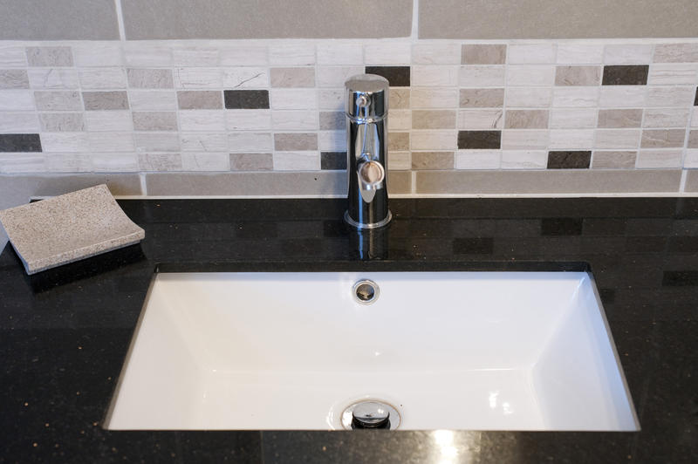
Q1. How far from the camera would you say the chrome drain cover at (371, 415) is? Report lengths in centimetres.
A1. about 122.0 cm

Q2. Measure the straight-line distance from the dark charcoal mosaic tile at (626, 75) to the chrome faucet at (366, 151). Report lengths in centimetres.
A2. about 29.0 cm

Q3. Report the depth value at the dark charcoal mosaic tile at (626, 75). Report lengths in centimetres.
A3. about 129.7 cm

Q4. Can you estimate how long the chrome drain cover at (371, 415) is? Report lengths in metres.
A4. about 0.058 m

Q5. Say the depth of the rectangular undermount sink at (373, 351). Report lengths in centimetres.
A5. about 128.7 cm

